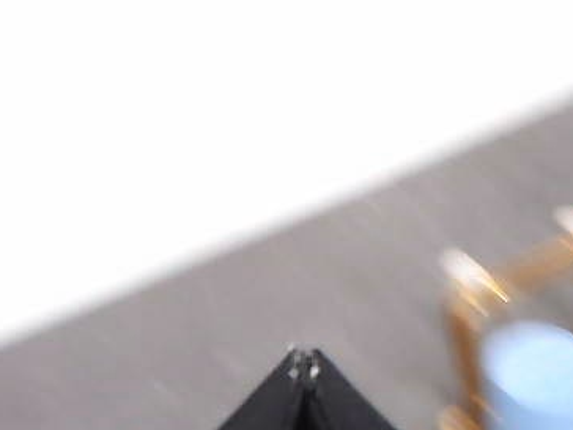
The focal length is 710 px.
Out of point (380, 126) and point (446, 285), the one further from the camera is point (380, 126).
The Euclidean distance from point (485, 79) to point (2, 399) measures 63.9 centimeters.
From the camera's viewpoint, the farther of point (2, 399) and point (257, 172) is point (257, 172).
